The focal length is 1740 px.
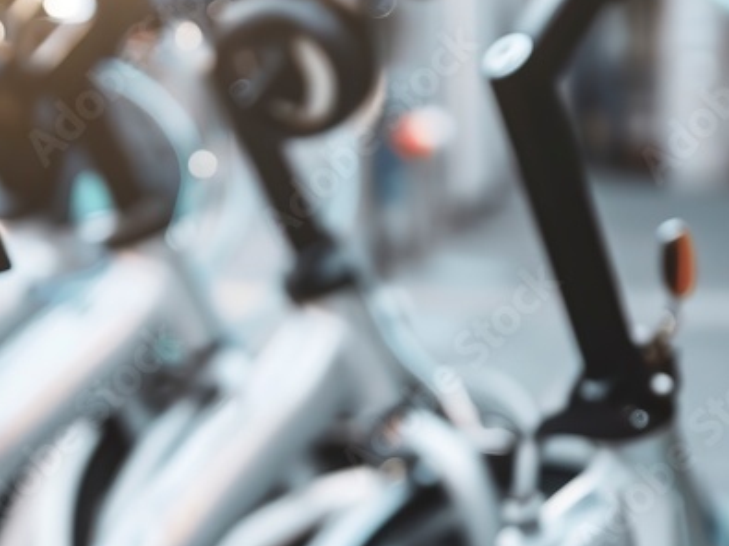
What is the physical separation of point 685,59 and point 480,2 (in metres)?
2.01

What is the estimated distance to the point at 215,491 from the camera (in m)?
2.13

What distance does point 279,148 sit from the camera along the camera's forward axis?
2.14m

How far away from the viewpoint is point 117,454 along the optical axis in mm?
2631

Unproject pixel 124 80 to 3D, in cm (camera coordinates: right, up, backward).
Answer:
(-35, 28, -255)

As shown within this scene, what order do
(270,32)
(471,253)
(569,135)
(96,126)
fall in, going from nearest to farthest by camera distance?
(569,135)
(270,32)
(96,126)
(471,253)

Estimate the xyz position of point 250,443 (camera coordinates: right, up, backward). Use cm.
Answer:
(-14, -21, -217)

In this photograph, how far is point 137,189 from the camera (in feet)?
8.25

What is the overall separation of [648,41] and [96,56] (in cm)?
1146

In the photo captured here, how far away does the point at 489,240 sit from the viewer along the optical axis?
10.2 metres

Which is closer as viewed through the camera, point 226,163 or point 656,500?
point 656,500

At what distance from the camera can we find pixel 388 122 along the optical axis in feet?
24.2

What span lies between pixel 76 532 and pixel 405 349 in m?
0.66

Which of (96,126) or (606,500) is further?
(96,126)

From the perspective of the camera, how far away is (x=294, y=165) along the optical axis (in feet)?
7.18

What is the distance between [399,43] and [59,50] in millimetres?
9296

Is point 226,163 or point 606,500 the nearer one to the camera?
point 606,500

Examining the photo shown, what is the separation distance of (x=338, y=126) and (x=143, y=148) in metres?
0.62

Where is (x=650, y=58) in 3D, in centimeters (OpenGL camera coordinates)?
(217, 163, -1348)

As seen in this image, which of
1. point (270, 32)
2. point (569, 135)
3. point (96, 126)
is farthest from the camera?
point (96, 126)

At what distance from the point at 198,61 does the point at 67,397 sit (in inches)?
19.8

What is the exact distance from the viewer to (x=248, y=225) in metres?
2.49

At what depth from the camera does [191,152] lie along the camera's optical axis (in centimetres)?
256
